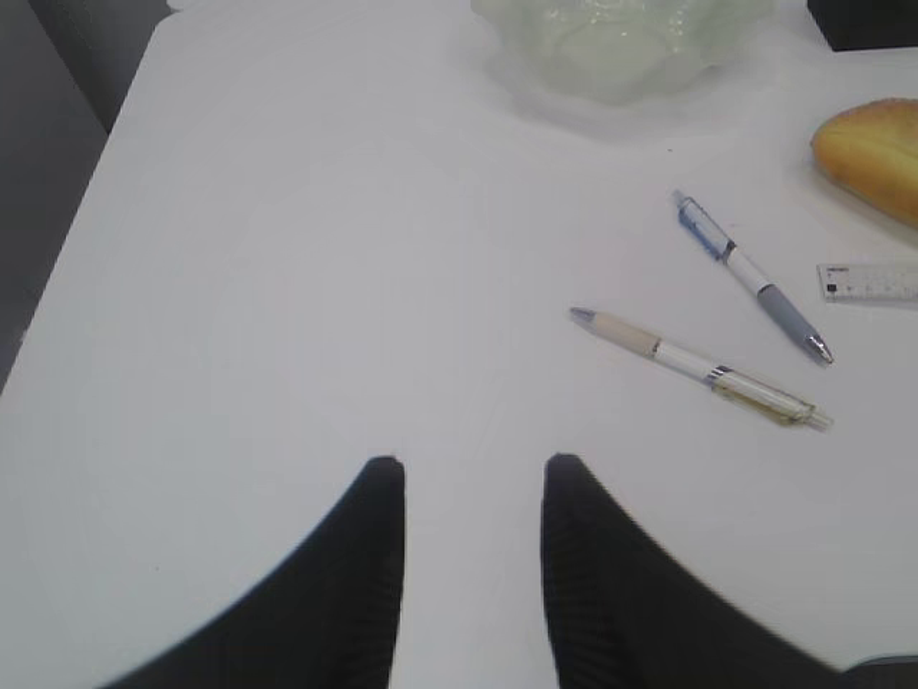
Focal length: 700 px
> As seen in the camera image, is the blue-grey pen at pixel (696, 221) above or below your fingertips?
above
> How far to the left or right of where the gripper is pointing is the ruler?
right by 0.229 m
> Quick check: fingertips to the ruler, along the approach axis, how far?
0.308 m
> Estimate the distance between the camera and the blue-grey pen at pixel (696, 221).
0.455 m
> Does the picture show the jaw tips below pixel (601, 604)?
no
